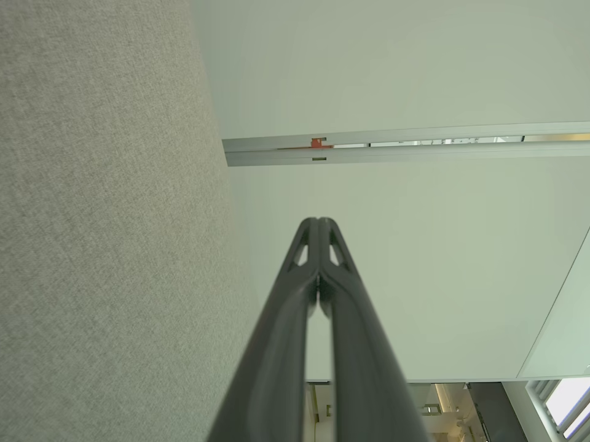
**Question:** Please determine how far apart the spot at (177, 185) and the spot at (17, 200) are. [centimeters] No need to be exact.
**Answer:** 14

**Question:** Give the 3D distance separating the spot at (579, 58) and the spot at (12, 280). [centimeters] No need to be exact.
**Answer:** 91

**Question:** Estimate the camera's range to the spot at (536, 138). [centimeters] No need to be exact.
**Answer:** 66

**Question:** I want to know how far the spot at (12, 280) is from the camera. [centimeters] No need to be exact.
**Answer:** 14

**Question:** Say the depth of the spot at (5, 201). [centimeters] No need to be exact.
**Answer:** 14

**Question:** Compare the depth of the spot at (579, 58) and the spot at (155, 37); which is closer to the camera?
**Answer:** spot at (155, 37)

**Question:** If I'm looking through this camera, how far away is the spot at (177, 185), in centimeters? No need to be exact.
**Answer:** 28

